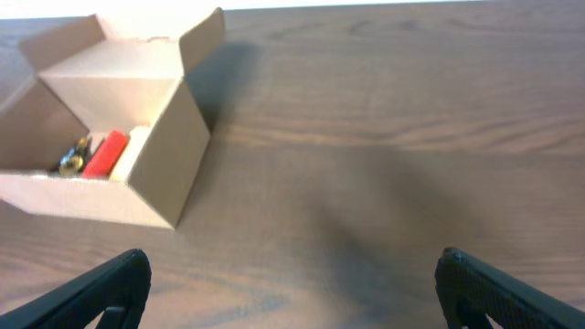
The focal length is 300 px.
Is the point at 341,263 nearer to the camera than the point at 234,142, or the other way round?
point at 341,263
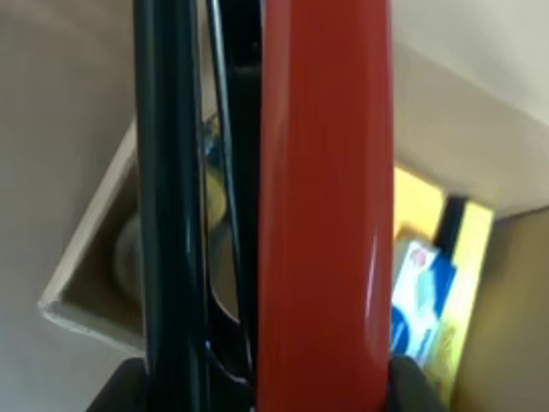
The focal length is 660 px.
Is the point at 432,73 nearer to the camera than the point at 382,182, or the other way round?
point at 382,182
